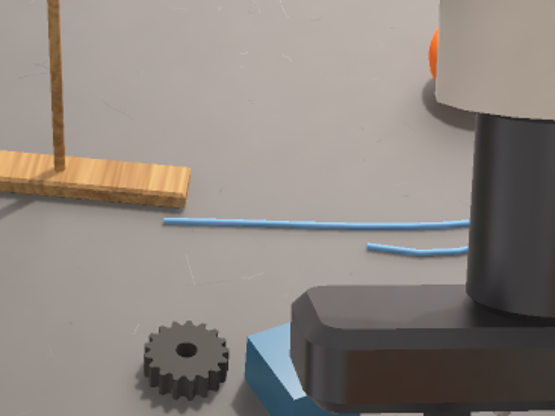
**Question:** Depth estimate for the gear at (186, 360), please. Reply in plain English.
**Answer:** 771 millimetres from the camera.

**Question:** distance from camera to the spot at (109, 325)? Reply in plain English.
**Answer:** I'd estimate 810 millimetres.

**Question:** Camera distance of the spot at (136, 220)? Reply in plain English.
**Answer:** I'd say 883 millimetres.

**Question:** What depth does the camera see the spot at (257, 301) at? Reply in plain English.
**Answer:** Somewhere near 834 millimetres.

**Question:** Relative to the camera, is the spot at (383, 97) nearer than the spot at (279, 310)? Answer yes or no.
**Answer:** No

